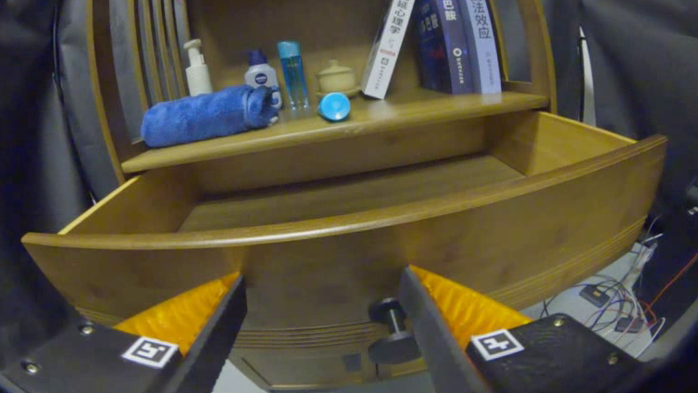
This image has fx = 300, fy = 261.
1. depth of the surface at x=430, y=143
18.2 inches
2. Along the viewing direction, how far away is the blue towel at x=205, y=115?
12.3 inches
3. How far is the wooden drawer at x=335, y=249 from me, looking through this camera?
5.7 inches
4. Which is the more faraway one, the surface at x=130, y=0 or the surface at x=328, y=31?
the surface at x=328, y=31
